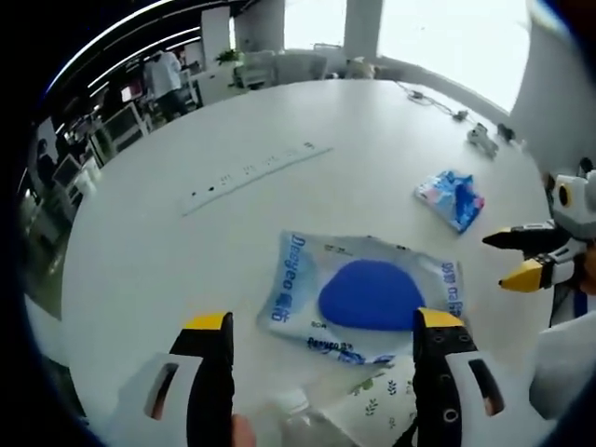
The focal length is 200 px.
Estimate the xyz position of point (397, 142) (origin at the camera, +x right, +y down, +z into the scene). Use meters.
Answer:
(0.182, -0.199, 0.395)

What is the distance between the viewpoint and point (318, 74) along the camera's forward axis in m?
1.12

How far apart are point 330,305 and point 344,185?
0.601 feet

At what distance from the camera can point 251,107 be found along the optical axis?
516mm

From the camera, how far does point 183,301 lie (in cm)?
17.6

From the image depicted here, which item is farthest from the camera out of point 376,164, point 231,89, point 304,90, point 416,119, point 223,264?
point 231,89

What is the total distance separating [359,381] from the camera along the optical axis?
141 mm

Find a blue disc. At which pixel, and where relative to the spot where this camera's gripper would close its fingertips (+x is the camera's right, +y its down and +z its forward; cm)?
[368,296], offset (5.2, 1.5, 5.7)

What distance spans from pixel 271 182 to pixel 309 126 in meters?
0.22

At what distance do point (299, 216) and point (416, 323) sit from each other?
0.19m

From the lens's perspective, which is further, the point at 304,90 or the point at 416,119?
the point at 304,90

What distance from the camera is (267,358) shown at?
15.2cm

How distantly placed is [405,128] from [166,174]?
60.7 cm

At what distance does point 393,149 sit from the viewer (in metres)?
0.37

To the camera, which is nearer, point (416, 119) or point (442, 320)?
point (442, 320)

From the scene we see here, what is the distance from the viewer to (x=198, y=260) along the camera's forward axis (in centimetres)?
20.9

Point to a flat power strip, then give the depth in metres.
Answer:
(256, 174), 0.303 metres

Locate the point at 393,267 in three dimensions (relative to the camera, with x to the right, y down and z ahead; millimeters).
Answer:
(82, 41, 201)

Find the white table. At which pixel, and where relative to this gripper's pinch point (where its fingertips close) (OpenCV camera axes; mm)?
[279,121], offset (-92, -322, 311)

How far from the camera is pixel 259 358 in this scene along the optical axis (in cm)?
15.2
